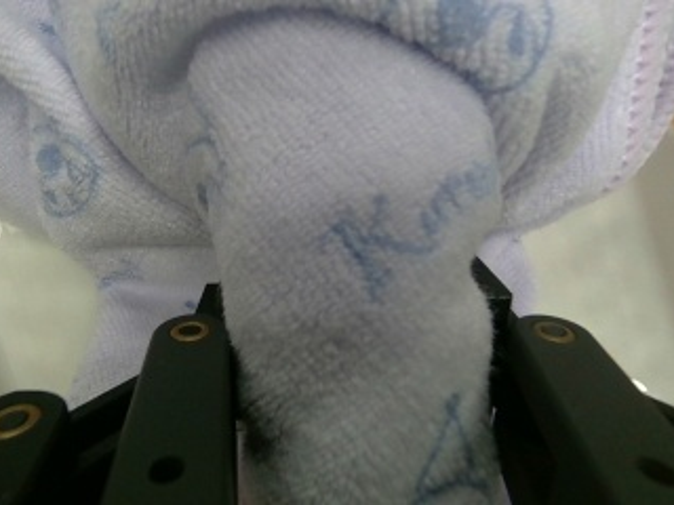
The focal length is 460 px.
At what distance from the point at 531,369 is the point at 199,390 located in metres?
0.047

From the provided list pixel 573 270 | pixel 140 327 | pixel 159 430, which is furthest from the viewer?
pixel 573 270

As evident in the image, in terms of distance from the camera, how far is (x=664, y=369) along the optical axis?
5.89 inches

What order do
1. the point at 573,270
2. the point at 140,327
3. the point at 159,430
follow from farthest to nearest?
the point at 573,270 > the point at 140,327 > the point at 159,430

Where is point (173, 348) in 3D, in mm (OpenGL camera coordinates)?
(-26, -15, -70)

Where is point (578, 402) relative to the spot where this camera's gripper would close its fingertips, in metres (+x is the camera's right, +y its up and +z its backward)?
(0.031, -0.011, 0.054)

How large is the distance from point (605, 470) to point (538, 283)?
0.322 ft

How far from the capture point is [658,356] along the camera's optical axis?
0.489ft

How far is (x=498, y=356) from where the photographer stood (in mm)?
80

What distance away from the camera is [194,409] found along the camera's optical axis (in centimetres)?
5.6

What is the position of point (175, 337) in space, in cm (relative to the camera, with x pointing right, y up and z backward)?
(-2.7, -1.4, -7.3)

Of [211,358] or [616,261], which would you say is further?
[616,261]

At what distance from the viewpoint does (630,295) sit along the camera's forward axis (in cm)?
14.7

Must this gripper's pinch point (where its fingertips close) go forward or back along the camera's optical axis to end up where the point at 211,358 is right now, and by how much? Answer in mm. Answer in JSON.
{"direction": "back", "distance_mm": 46}

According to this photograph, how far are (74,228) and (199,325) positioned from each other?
0.136ft

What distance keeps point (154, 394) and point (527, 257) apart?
115 mm

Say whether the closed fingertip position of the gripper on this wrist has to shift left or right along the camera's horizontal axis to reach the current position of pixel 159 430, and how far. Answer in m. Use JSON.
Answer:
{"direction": "left", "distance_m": 0.021}

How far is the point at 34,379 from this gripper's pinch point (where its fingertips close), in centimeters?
8.8

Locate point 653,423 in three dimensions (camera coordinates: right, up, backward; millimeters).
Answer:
(37, -20, -56)

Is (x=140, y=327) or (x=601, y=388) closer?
(x=601, y=388)

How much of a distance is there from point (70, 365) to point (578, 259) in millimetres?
151

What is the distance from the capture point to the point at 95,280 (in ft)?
0.357

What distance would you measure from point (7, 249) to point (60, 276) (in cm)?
1.6

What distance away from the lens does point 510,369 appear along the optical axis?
3.01 inches

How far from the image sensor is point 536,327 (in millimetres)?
79

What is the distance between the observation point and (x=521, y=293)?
129 mm
